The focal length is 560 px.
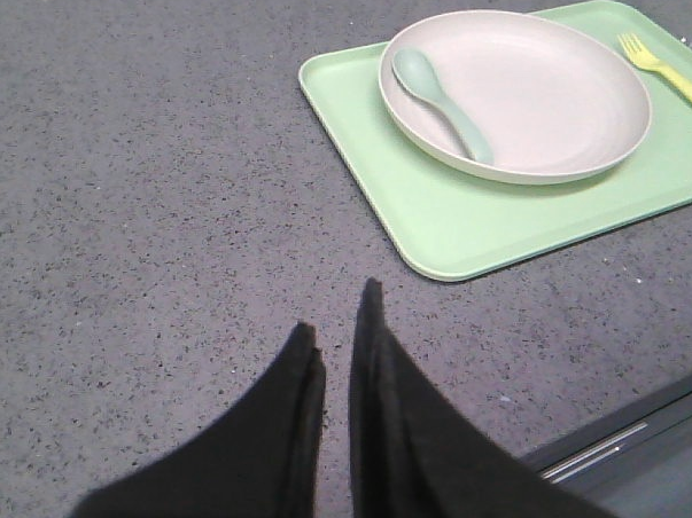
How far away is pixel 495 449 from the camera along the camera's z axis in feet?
0.25

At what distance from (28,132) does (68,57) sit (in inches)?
4.13

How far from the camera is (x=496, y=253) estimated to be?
392 millimetres

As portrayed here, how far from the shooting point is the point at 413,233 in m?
0.40

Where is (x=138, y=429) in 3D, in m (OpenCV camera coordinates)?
(-0.112, 0.092, 0.311)

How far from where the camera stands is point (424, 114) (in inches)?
18.59

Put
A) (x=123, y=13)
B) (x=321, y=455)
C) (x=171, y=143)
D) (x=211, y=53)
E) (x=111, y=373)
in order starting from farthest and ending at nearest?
(x=123, y=13)
(x=211, y=53)
(x=171, y=143)
(x=111, y=373)
(x=321, y=455)

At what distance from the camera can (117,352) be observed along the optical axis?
33.8cm

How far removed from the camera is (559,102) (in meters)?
0.50

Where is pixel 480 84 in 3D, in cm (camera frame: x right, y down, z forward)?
(12.2, -16.0, 50.8)

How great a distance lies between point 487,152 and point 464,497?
398mm

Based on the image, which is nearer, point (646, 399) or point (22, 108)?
point (646, 399)

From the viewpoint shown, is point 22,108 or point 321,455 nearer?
point 321,455

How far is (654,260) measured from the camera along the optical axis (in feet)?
1.30

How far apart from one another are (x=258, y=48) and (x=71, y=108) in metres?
0.18

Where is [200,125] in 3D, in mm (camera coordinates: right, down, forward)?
(-121, -111, 465)

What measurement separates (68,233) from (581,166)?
1.265 ft

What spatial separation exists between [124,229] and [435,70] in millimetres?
308

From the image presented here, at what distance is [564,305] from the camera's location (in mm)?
370

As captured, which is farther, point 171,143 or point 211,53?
point 211,53

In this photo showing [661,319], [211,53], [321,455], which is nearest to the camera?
[321,455]

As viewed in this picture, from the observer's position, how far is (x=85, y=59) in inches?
20.26

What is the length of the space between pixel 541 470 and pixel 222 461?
10.92 inches
